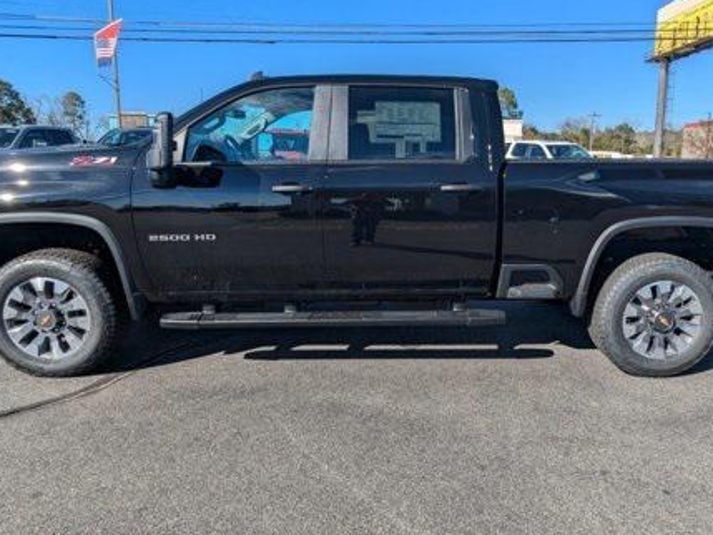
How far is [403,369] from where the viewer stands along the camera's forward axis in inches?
160

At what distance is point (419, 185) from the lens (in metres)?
3.71

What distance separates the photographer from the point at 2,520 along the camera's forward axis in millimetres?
2590

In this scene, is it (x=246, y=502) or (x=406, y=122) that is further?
(x=406, y=122)

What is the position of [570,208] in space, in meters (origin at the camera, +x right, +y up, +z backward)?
(1.43, 0.40, -3.75)

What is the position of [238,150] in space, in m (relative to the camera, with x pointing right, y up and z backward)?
(-0.79, 0.80, -3.90)

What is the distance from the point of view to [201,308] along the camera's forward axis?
4.09 metres

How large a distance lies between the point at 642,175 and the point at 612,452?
1.85m

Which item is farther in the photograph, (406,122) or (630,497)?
(406,122)

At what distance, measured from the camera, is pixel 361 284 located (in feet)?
12.9

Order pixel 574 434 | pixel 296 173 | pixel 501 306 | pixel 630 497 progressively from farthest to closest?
pixel 501 306 → pixel 296 173 → pixel 574 434 → pixel 630 497

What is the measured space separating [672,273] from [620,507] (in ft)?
6.20

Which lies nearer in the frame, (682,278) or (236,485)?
(236,485)

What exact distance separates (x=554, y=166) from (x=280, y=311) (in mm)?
2135

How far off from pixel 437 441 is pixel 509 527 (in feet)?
2.40

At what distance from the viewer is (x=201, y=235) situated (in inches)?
149

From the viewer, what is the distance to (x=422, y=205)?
372cm

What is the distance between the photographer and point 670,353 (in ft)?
12.7

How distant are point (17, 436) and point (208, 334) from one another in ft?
5.85

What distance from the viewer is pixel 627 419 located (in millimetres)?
3327

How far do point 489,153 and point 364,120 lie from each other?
868 mm

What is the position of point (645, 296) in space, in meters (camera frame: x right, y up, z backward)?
(1.99, -0.20, -3.86)

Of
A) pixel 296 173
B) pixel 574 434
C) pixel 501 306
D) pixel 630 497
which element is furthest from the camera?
pixel 501 306
